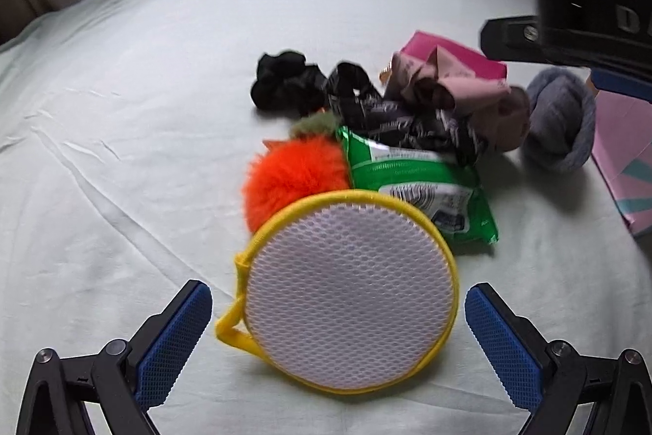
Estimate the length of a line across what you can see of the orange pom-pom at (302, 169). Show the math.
True span ≈ 5.8 cm
Edge pixels: (244, 197), (342, 151)
Span in pixels = √((342 − 244)² + (197 − 151)²) = 108 px
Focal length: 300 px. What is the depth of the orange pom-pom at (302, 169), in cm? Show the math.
Depth = focal length × true span / span in pixels = 300 × 5.8 / 108 = 16.1 cm
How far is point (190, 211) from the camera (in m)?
0.187
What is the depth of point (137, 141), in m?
0.214
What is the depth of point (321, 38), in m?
0.286
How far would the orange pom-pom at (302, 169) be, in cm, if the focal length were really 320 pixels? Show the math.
Depth = focal length × true span / span in pixels = 320 × 5.8 / 108 = 17.2 cm
